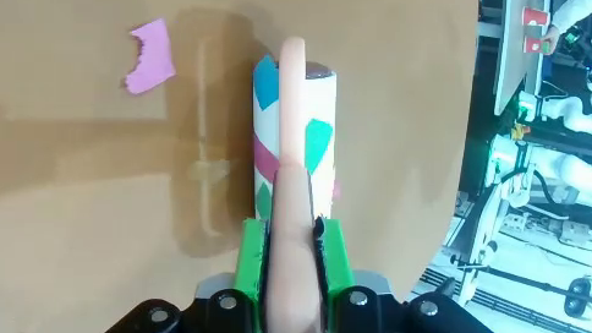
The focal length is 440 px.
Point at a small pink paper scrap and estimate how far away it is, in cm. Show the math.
Location: (148, 59)
Edge pixels: (141, 26), (152, 88)
Span in pixels = sqrt((152 - 141)**2 + (88 - 26)**2) = 63 px
Real span ~ 2.7 cm
Depth = focal length * real span / span in pixels = 440 * 2.7 / 63 = 18.9 cm
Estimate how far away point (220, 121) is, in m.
0.229
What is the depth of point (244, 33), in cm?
22.9
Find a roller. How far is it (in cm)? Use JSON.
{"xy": [295, 135], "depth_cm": 17.0}
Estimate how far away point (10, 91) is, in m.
0.135
